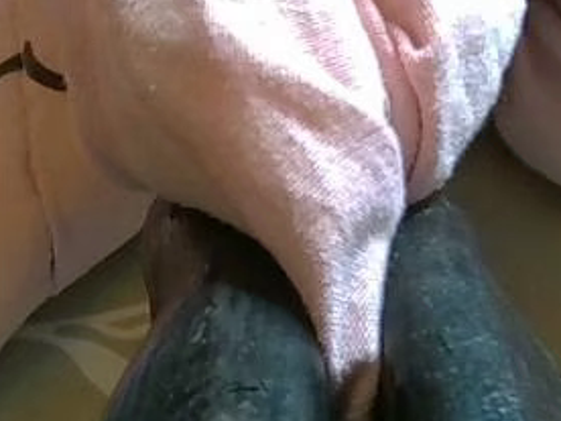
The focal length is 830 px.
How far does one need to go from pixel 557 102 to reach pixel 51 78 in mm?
114

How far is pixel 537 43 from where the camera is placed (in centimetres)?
17.8

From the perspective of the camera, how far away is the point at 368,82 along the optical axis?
0.234 ft

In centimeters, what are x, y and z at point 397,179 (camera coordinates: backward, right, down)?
(-6.8, 1.0, -0.3)

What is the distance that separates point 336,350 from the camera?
2.52 inches

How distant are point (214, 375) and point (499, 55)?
0.051m

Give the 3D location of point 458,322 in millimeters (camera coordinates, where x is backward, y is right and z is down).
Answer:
(-64, 14, 9)

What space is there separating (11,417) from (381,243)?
0.494 ft

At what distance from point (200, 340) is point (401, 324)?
0.053ft

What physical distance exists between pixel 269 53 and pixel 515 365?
0.105 feet

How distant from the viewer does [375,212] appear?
0.067 m

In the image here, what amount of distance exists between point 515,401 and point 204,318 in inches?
0.93

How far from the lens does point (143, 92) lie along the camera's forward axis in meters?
0.072

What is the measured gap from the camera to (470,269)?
0.069 metres

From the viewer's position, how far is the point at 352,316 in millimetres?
65

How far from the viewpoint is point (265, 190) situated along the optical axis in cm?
6.5

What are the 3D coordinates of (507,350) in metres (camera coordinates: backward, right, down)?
(-0.062, 0.017, 0.011)

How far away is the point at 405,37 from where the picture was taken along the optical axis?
7.7cm
